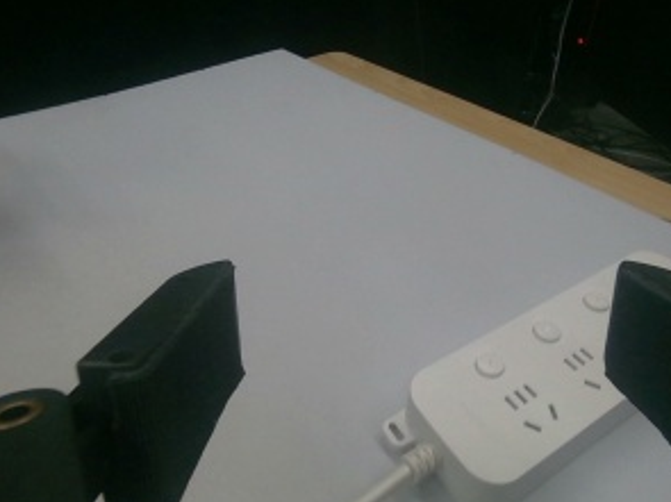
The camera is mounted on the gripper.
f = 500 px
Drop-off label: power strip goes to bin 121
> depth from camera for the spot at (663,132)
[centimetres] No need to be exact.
161 cm
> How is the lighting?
Dim, with a very dark background.
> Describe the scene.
A white power strip with round buttons and sockets lies on a pale sheet covering a table with a light wooden edge. Two dark gripper fingers reach in from the left and right. The background is very dark, with a thin pale cable and a small red light.
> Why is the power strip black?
It's white, not black.
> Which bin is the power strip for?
The power strip goes to bin 121.
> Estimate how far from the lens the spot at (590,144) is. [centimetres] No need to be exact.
175 cm
